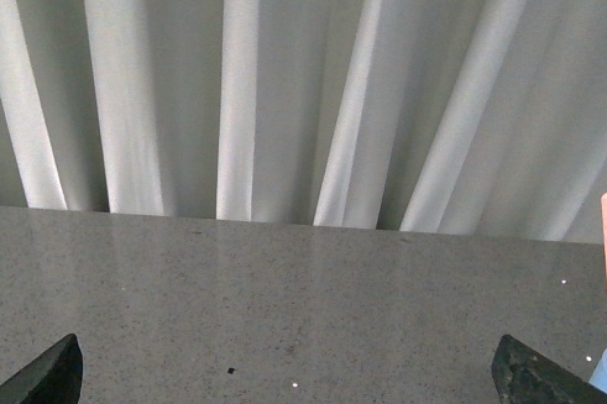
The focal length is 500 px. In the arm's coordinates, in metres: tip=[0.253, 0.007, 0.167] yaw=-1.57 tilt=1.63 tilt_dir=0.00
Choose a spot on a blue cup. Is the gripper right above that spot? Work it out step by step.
Blue cup: at (603, 372)
Where the gripper would land: below the image
Gap right in the image ≈ 0.246 m
Gap up in the image ≈ 0.177 m
Image right, in the arm's axes = (cos(yaw), sin(yaw)) = (cos(-1.57), sin(-1.57)) = (0.001, -1.000)
Image up, in the arm's axes = (-sin(yaw), cos(yaw)) = (1.000, 0.001)
Move = gap right * image right + gap up * image up = 0.246 * (0.001, -1.000) + 0.177 * (1.000, 0.001) = (0.177, -0.246) m
Goal = tip + move = (0.253, 0.007) + (0.177, -0.246) = (0.430, -0.239) m
Distance to move = sqrt(0.177^2 + (-0.246)^2) = 0.303 m
Lined up (within 0.02 m)? 0.303 >= 0.02, so no
